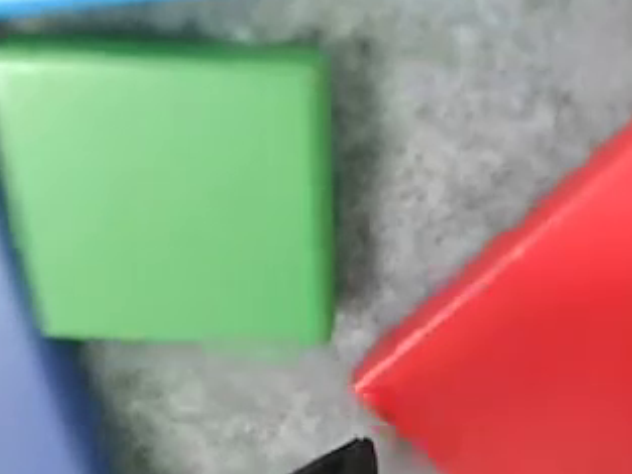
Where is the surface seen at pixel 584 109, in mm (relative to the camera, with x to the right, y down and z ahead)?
(32, -15, 108)

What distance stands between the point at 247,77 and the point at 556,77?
3.6 centimetres

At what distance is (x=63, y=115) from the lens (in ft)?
0.35

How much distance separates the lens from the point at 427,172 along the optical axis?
11.5 cm

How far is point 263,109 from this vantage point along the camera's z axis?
10.3 centimetres

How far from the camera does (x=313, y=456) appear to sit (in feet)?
0.44

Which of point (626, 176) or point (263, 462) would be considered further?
point (263, 462)

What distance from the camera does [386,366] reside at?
0.12 metres

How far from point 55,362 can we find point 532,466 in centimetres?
6.4

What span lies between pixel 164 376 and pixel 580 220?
0.203 feet

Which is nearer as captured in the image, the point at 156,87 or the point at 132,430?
the point at 156,87

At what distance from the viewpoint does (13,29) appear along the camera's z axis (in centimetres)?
11.4

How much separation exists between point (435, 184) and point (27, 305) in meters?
0.05

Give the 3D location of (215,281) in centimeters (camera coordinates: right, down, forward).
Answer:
(-1.2, 0.5, 11.4)

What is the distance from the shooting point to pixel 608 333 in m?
0.11

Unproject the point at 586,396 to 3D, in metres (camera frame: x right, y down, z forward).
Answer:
(0.034, 0.020, 0.112)

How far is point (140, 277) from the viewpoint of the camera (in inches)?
4.53

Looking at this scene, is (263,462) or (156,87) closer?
(156,87)

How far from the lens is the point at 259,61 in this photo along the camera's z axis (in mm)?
103

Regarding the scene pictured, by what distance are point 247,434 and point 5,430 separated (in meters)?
0.03
